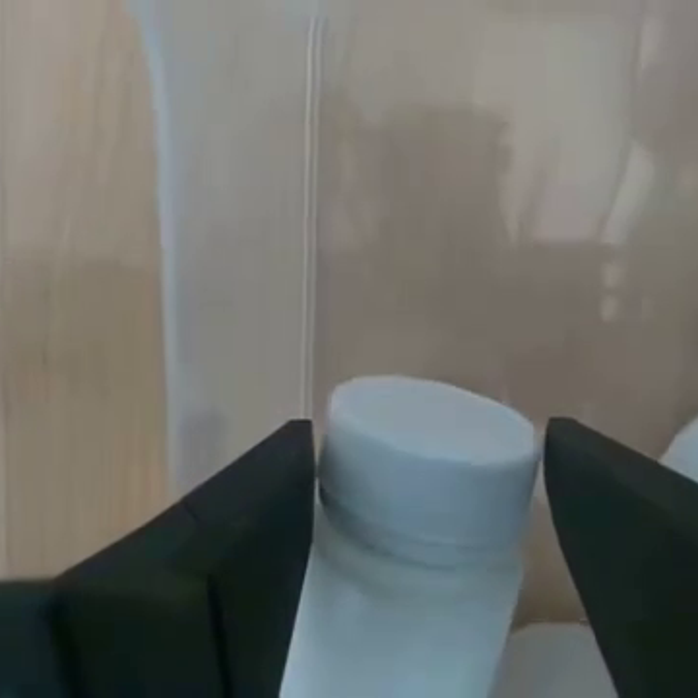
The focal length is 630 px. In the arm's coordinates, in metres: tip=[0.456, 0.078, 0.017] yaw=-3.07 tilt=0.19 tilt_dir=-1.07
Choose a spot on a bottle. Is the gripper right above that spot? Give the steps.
Bottle: pixel (419, 514)
Going straight down, the gripper lands at: (423, 456)
Error right in the image: about 0.000 m
Error up in the image: about -0.004 m
Image right, in the arm's axes = (cos(yaw), sin(yaw)) = (cos(-3.07), sin(-3.07)) = (-0.997, -0.072)
Image up, in the arm's axes = (-sin(yaw), cos(yaw)) = (0.072, -0.997)
Move = error right * image right + error up * image up = 0.000 * (-0.997, -0.072) + (-0.004) * (0.072, -0.997) = (0.000, 0.004) m
Goal = tip + move = (0.456, 0.078) + (0.000, 0.004) = (0.456, 0.082) m
Length of the move = sqrt(0.000^2 + 0.004^2) = 0.004 m
Lined up (within 0.02 m)? 0.004 < 0.02, so yes
